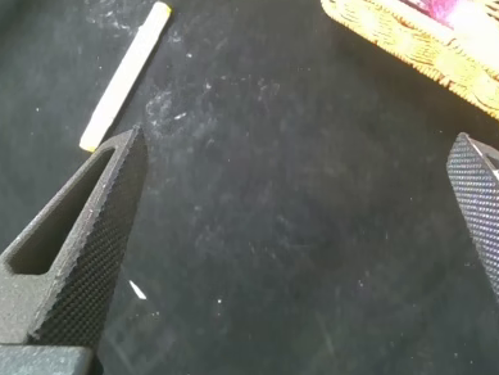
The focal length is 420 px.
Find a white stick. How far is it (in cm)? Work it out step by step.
Position in the image: (145, 40)
Endpoints: (85, 149), (165, 4)
Span in pixels = sqrt((165 - 85)**2 + (149 - 4)**2) = 166 px
Real span ~ 15.6 cm
Distance = focal length * real span / span in pixels = 420 * 15.6 / 166 = 39.5 cm
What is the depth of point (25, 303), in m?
0.074
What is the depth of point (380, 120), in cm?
30.2
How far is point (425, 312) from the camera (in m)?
0.263
